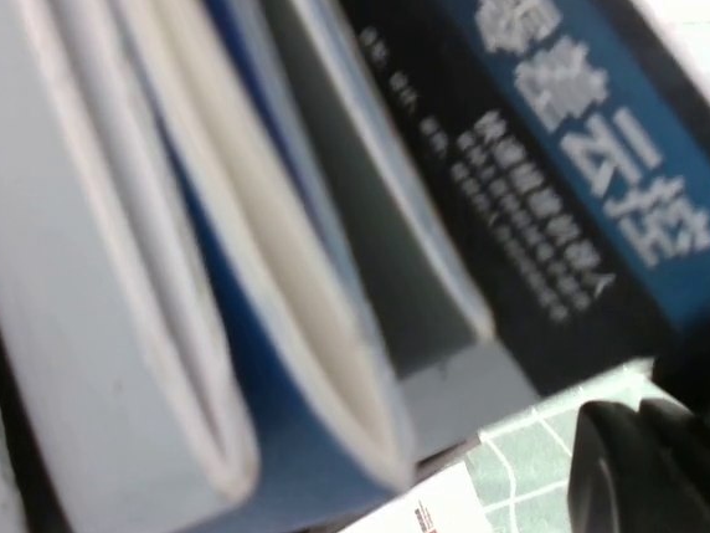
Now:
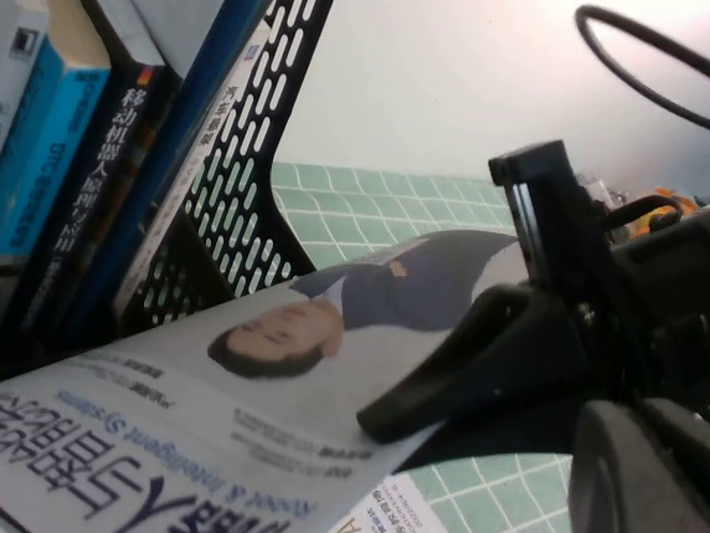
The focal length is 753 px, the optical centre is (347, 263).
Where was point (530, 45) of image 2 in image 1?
out of view
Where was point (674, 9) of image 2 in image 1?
out of view
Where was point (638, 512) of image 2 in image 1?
on the gripper
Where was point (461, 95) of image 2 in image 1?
out of view
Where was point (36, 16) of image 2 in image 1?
out of view
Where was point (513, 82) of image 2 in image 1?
out of view
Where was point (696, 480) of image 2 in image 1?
on the gripper
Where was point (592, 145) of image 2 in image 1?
out of view
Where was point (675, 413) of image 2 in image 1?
on the gripper
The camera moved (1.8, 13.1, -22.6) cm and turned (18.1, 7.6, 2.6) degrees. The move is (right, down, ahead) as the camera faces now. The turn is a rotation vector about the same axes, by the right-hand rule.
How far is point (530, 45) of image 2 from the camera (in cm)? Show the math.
In image 1: out of view, so can't triangulate
Depth by eye: about 84.3 cm
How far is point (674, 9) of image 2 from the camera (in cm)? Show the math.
In image 1: out of view, so can't triangulate
Depth by eye: about 94.1 cm
